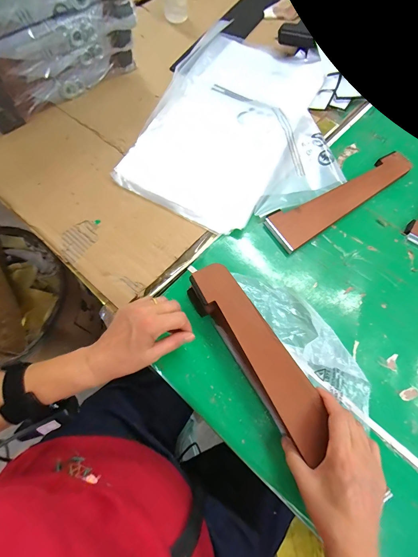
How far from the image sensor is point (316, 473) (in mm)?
304

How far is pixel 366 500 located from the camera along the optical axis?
0.904 ft

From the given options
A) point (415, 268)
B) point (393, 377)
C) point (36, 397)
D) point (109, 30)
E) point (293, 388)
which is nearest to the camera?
point (36, 397)

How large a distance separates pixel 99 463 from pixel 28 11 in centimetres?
71.0

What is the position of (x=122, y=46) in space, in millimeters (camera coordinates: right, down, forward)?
(-188, -502, 581)

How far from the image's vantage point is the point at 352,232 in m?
0.500

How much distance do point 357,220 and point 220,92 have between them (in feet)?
1.309

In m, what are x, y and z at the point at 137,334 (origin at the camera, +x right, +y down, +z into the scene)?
(-0.086, 0.068, 0.327)

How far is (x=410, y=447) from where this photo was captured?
0.368 m

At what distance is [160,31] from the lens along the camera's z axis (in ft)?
2.319

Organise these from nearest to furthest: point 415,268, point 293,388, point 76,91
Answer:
point 293,388 < point 415,268 < point 76,91

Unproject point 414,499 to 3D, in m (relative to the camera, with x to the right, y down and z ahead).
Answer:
(0.264, 0.284, 0.346)

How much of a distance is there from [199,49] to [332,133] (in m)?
0.370

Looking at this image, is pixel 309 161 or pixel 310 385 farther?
pixel 309 161

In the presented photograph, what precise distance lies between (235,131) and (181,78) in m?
0.181

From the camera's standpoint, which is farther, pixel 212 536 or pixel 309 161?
pixel 309 161

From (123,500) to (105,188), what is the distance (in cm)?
48.0

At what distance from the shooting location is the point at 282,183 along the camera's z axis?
53.3 cm

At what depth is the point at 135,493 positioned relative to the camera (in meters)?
0.327

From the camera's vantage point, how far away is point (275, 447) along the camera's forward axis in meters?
0.367

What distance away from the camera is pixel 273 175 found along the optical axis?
0.534 m

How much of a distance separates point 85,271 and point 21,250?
397 millimetres

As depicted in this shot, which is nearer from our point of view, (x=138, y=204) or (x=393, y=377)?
(x=393, y=377)
